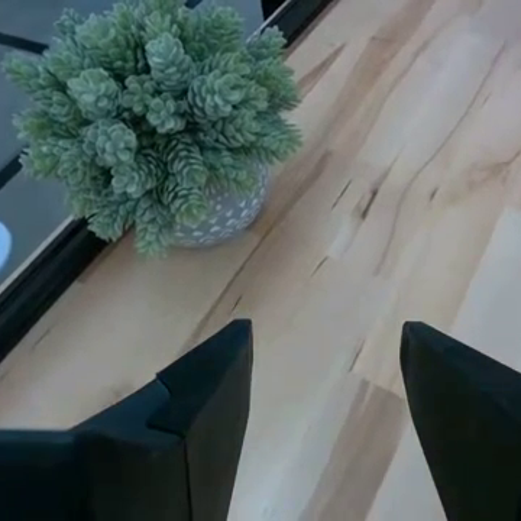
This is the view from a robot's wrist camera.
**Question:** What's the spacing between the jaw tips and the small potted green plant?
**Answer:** 157 mm

